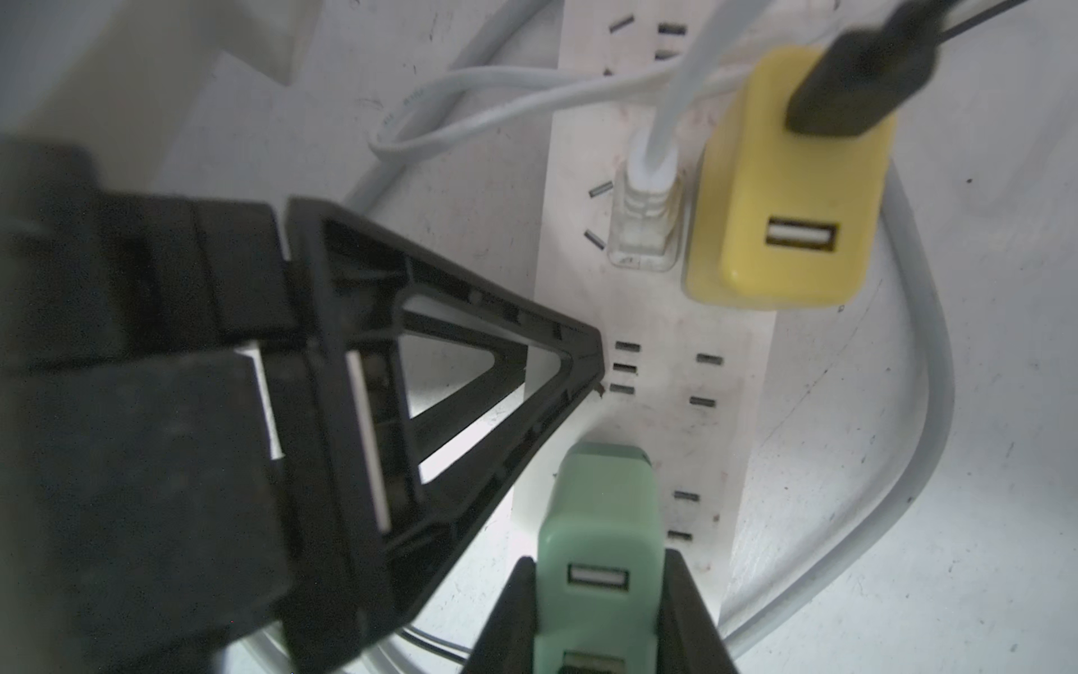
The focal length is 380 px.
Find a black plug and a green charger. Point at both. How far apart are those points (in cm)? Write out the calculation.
Black plug: pixel (877, 66), depth ≈ 5.1 cm
Green charger: pixel (601, 532), depth ≈ 7.3 cm
Offset in the image plane ≈ 7.7 cm
Depth offset = 7.3 − 5.1 = 2.2 cm
Distance = √(offset in the image plane² + depth offset²) = √(7.7² + 2.2²) = 8.0 cm
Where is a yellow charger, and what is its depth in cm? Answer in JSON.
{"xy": [788, 190], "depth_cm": 6.6}
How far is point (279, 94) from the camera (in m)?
0.134
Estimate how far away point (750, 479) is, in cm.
14.6
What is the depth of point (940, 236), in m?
0.132
